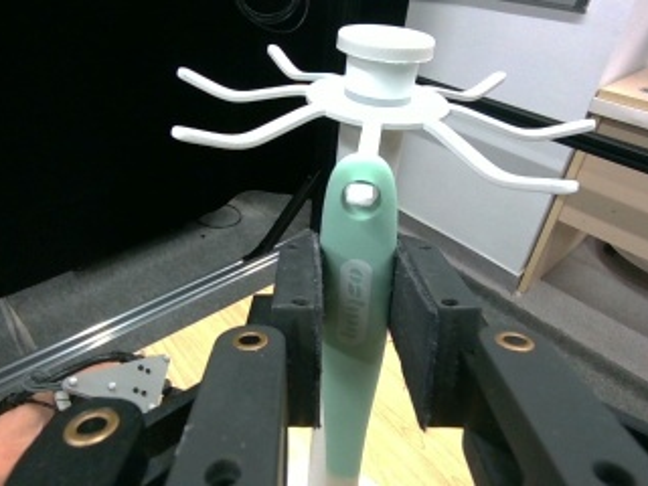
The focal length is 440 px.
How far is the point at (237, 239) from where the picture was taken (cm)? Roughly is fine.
Around 176 centimetres.
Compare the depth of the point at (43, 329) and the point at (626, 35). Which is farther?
The point at (43, 329).
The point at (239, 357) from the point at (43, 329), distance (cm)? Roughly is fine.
Around 154 centimetres.
